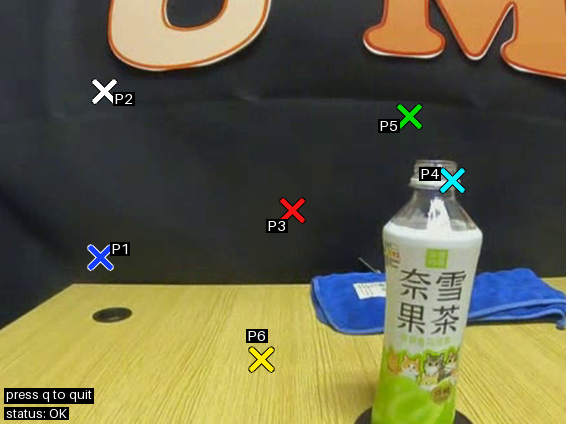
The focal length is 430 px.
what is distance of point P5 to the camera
657 mm

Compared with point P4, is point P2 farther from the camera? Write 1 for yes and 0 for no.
1

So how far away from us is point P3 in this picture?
707 mm

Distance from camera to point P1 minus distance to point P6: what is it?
320 mm

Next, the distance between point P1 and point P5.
624 mm

